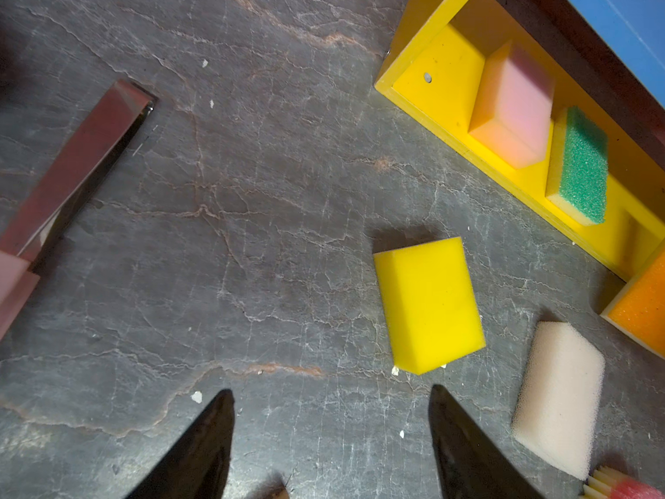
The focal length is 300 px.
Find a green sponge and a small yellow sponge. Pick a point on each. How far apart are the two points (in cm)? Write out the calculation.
Green sponge: pixel (575, 190), depth ≈ 31.8 cm
Small yellow sponge: pixel (435, 332), depth ≈ 21.9 cm
Difference across the image ≈ 21.7 cm
Depth difference = 31.8 - 21.9 = 9.9 cm
Distance = √(difference across the image² + depth difference²) = √(21.7² + 9.9²) = 23.9 cm
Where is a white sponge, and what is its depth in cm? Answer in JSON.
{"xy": [555, 417], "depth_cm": 25.9}
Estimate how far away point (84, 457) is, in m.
0.15
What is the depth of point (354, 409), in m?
0.22
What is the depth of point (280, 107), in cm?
23.2
